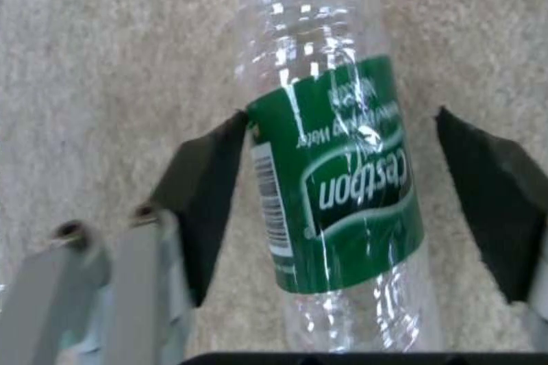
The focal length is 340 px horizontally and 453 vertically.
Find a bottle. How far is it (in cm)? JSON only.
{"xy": [347, 126], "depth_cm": 11.0}
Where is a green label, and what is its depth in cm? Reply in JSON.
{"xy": [340, 211], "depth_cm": 11.0}
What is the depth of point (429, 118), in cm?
15.3
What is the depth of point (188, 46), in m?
0.191
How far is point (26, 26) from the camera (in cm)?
22.9
